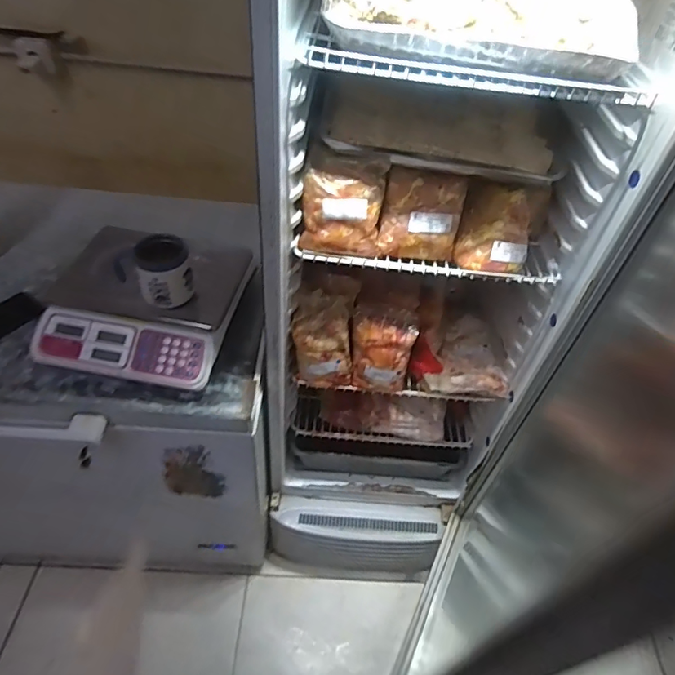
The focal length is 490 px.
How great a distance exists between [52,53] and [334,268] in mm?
989

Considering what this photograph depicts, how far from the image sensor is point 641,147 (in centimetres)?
62.9

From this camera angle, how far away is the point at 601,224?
2.364 ft

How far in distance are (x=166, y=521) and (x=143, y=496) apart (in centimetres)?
11.1

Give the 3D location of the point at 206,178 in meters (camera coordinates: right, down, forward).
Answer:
(-0.419, -0.515, 1.568)

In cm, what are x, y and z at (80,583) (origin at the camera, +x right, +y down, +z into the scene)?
(-55.5, 53.1, 112.6)

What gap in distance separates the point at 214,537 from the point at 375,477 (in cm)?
46.7

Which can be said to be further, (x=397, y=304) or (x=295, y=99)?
(x=397, y=304)

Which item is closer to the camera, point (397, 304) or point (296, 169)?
point (296, 169)

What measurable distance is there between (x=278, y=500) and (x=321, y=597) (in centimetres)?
35.5

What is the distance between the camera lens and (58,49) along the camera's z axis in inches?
48.40

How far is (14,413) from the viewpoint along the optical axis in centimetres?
93.2

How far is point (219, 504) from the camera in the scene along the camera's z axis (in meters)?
1.341

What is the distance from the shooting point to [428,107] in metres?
0.804

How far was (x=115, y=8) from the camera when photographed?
3.881 ft

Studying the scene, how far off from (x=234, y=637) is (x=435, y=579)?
0.630 metres

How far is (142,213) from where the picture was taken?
3.922ft

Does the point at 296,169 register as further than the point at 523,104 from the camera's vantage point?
No

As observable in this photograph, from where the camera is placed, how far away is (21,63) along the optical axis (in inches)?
48.19

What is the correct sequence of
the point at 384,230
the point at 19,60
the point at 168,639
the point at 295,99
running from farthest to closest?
the point at 168,639 > the point at 19,60 > the point at 384,230 > the point at 295,99

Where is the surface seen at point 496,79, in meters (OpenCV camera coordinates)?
(0.193, -0.313, 0.569)

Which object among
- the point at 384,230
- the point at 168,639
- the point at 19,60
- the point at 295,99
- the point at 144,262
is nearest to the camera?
the point at 295,99

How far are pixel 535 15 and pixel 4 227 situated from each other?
4.089ft
